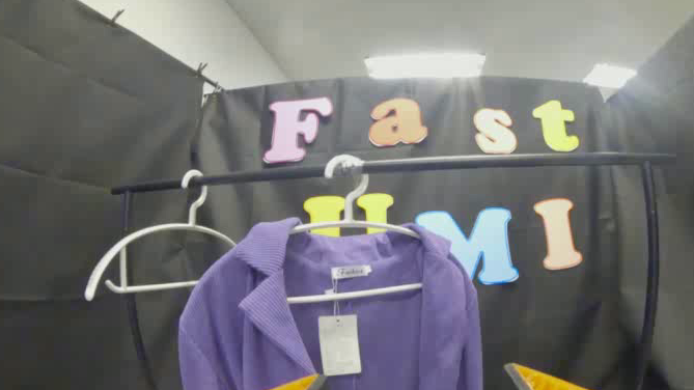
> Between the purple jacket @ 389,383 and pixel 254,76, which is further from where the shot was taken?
Pixel 254,76
